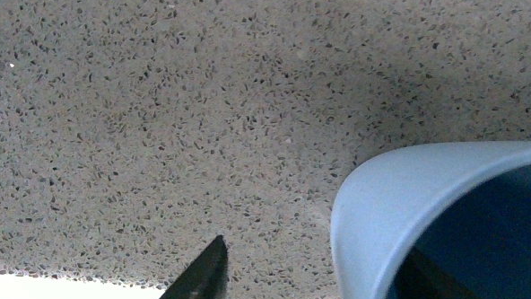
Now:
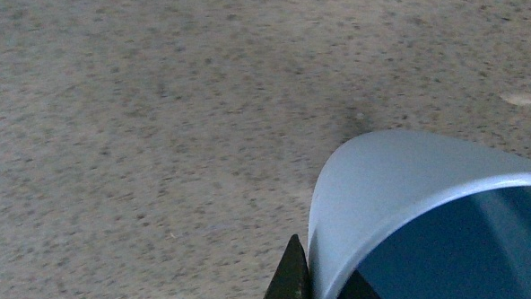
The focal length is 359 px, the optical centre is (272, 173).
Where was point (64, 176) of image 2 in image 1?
[461, 104]
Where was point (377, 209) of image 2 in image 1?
moved
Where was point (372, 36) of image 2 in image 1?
out of view
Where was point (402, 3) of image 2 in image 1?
out of view
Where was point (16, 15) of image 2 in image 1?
out of view
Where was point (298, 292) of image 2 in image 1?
on the gripper
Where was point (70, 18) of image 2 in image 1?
out of view
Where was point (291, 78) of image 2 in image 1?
out of view
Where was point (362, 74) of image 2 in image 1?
out of view
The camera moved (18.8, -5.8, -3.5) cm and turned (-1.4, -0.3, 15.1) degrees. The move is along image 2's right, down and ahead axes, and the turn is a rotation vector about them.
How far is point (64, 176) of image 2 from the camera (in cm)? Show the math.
In image 1: (461, 104)
Lens distortion: small
With the camera's turn undone = (461, 104) rotated by (1.4, 0.3, -15.1) degrees = (439, 47)
Disparity in x = 439 - 64 = 375 px
Pixels from centre = 439 - 272 = 167 px
Depth = (focal length * move right - pixels from centre * move ahead) / disparity = (359 * 18.8 - 167 * (-3.5)) / 375 = (6749.2 - (-584.5)) / 375 = 7333.7 / 375 = 19.6 cm
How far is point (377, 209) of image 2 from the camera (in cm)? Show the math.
In image 1: it moved, so can't triangulate
Estimated depth: about 7.2 cm
